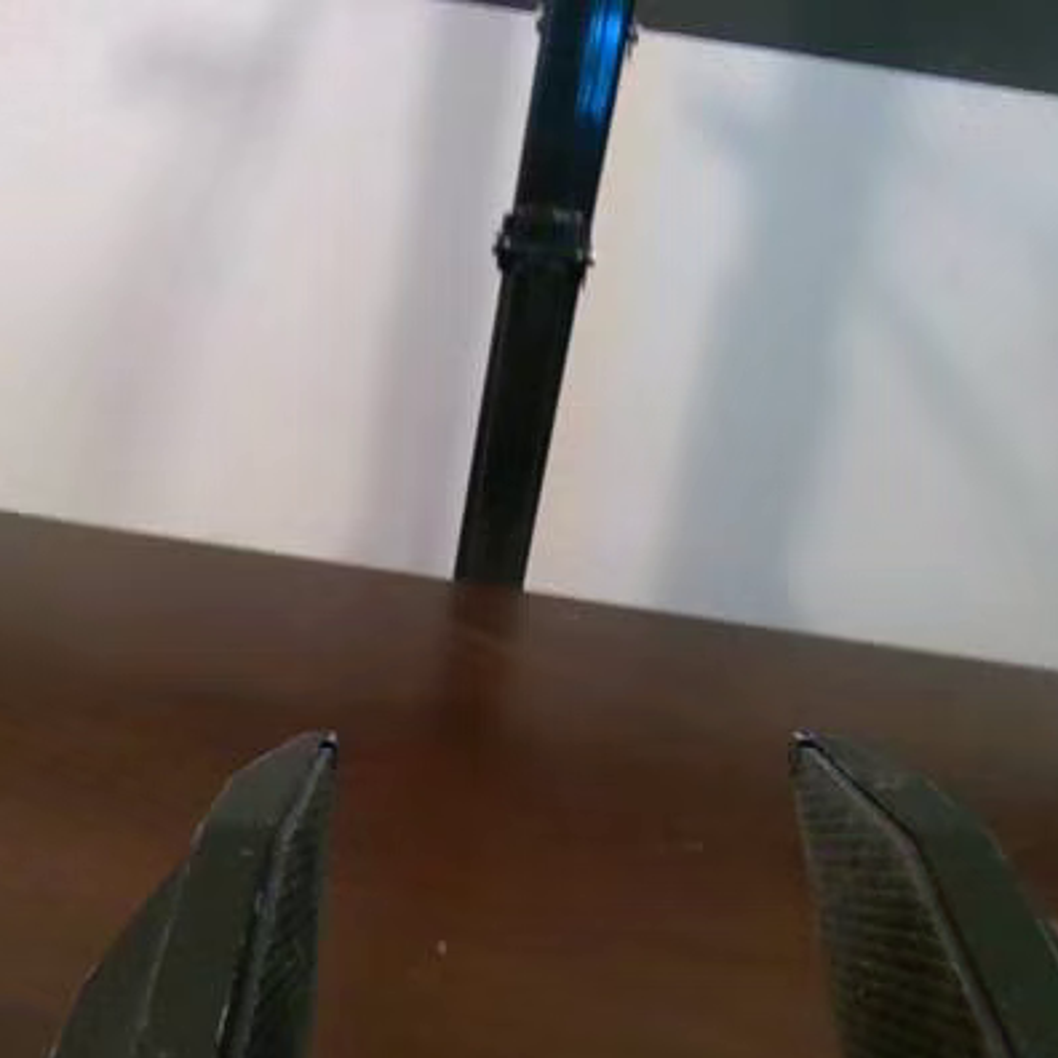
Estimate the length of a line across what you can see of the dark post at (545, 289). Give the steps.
Real size ≈ 4.1 cm
Opposite edges: (503, 281), (576, 295)
Size in pixels = √((576 − 503)² + (295 − 281)²) = 74 px
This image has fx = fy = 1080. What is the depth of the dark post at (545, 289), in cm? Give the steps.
Distance from the camera = focal length × real size ÷ size in pixels = 1080 × 4.1 ÷ 74 = 59.8 cm
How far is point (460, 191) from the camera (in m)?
0.664
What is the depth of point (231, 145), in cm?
66.4
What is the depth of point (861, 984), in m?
0.091
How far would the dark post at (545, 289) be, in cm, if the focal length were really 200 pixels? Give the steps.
Distance from the camera = focal length × real size ÷ size in pixels = 200 × 4.1 ÷ 74 = 11.1 cm
